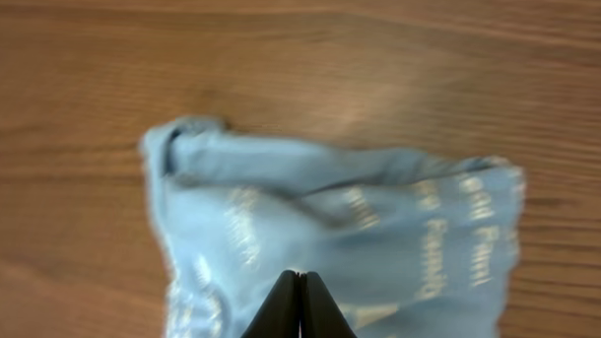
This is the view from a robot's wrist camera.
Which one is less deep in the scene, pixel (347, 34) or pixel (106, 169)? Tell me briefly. pixel (347, 34)
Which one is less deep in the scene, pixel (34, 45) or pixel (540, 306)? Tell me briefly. pixel (540, 306)
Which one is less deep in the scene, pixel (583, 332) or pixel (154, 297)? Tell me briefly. pixel (583, 332)
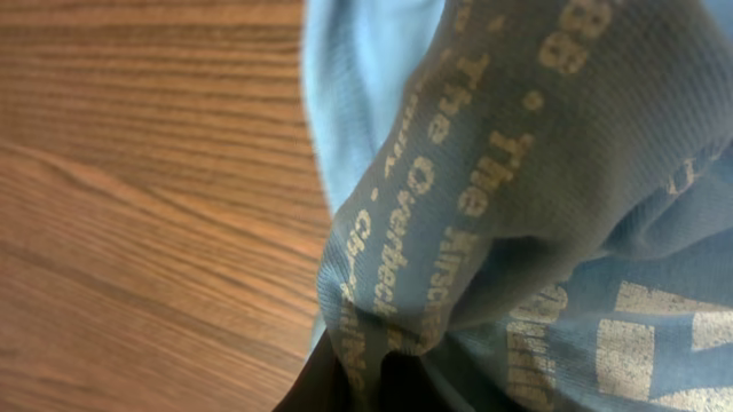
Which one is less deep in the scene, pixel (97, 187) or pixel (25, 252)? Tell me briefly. pixel (97, 187)
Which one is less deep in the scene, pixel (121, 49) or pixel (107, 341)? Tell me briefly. pixel (121, 49)
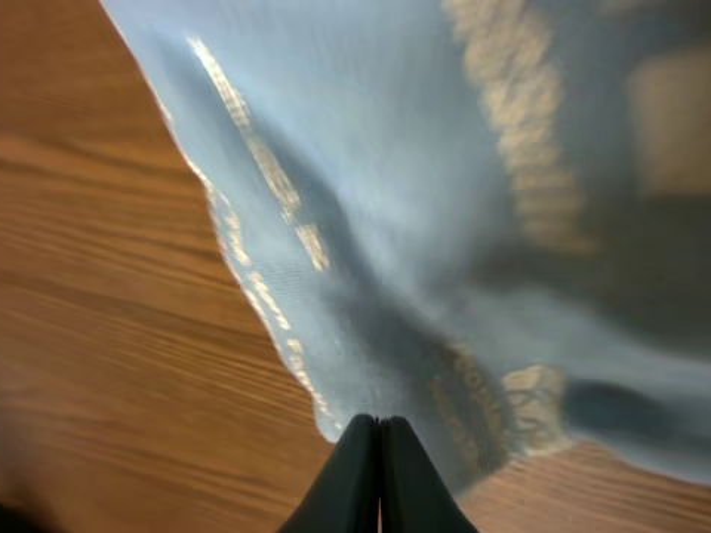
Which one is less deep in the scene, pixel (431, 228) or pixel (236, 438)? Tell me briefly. pixel (431, 228)
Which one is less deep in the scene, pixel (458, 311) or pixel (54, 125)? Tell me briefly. pixel (458, 311)
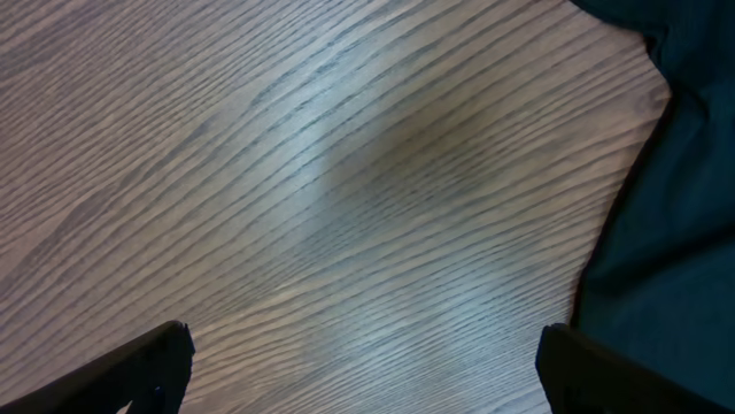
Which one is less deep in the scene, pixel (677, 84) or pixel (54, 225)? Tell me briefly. pixel (677, 84)
